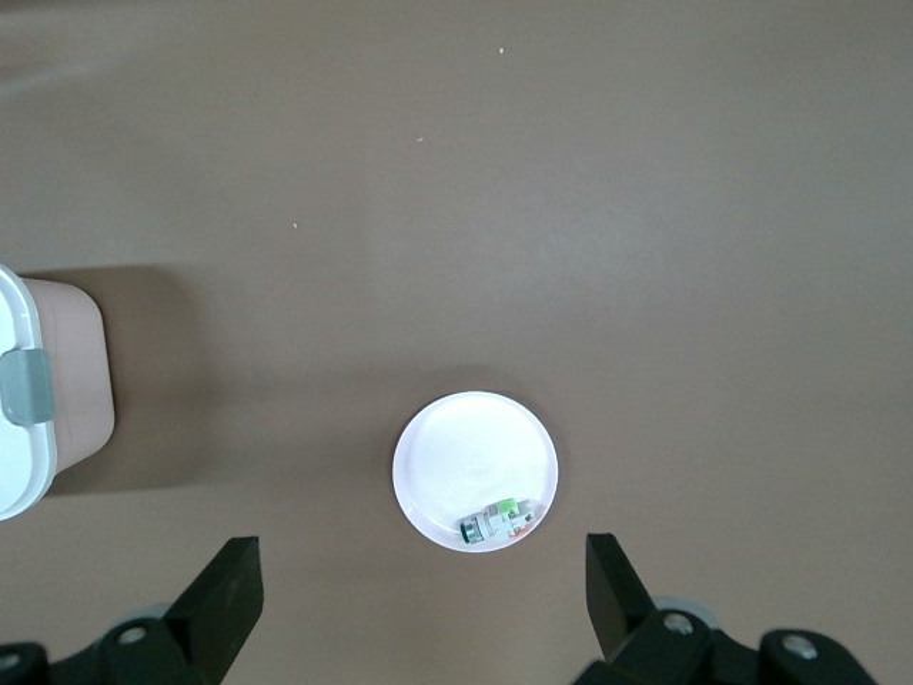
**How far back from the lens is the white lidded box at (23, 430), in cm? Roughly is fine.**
Looks like 48cm.

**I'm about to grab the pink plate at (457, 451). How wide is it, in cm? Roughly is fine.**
19cm or so.

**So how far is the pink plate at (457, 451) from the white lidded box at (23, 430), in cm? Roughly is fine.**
About 41cm.

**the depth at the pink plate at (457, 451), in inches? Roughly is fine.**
The pink plate at (457, 451) sits about 25in away.

